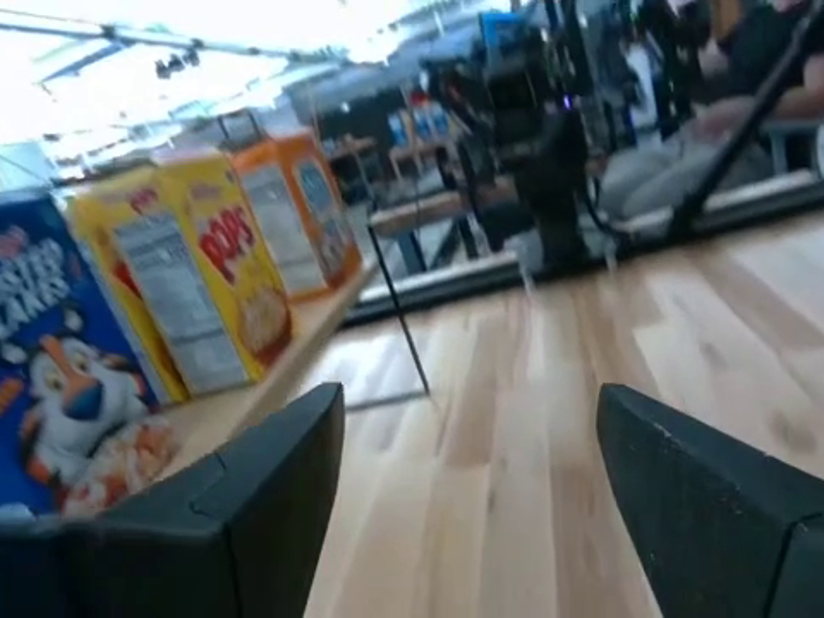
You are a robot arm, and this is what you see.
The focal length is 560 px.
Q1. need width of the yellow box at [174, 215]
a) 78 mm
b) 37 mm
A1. a) 78 mm

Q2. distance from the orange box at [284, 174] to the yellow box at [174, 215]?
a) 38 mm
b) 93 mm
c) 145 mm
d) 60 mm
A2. c) 145 mm

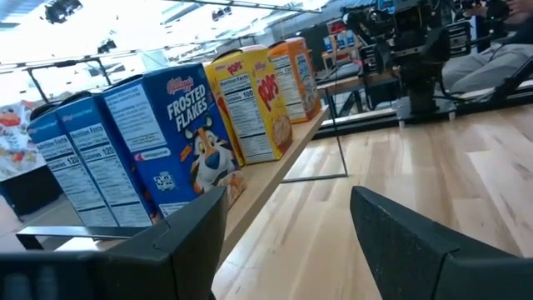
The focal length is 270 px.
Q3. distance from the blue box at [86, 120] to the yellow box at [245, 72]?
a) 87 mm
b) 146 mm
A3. b) 146 mm

